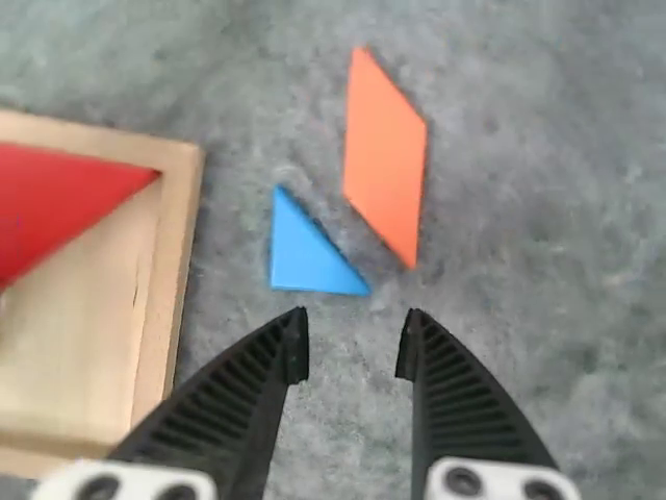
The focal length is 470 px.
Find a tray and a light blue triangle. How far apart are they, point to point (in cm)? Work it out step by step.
Tray: pixel (172, 250), depth ≈ 15.3 cm
Light blue triangle: pixel (305, 255), depth ≈ 15.5 cm
Difference across the image ≈ 4.3 cm
Depth difference = 15.5 - 15.3 = 0.2 cm
Straight-line distance = √(difference across the image² + depth difference²) = √(4.3² + 0.2²) = 4.3 cm
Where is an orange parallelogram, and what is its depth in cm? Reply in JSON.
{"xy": [385, 156], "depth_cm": 15.2}
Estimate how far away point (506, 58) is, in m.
0.160
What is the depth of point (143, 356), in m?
0.157
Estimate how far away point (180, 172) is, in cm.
15.1
